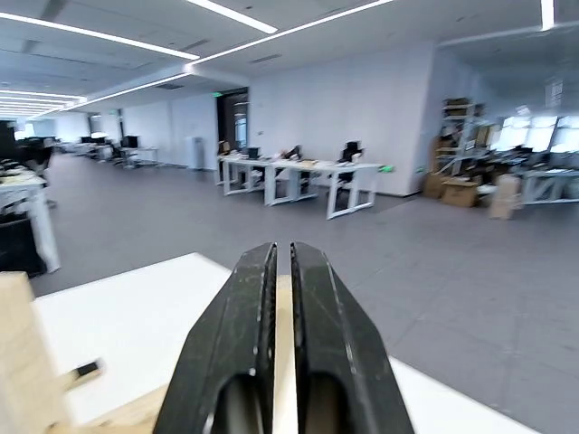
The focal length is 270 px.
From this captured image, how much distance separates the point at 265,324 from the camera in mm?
61

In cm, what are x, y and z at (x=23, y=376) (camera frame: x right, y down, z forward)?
(-16.5, 8.9, 16.8)

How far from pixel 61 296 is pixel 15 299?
0.51 m

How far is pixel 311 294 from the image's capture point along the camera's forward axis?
66mm

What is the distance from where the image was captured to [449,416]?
32.6 cm

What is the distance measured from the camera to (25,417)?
16.6 cm

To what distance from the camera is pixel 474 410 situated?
0.33 meters

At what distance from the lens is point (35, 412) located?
0.567 feet

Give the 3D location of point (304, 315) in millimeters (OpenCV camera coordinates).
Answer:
(4, 18, 62)

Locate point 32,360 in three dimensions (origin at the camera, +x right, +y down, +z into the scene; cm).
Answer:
(-16.5, 8.2, 17.5)

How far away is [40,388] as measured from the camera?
0.584 ft

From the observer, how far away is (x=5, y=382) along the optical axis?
159mm

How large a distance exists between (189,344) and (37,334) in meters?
0.20

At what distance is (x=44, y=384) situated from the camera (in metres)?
0.18
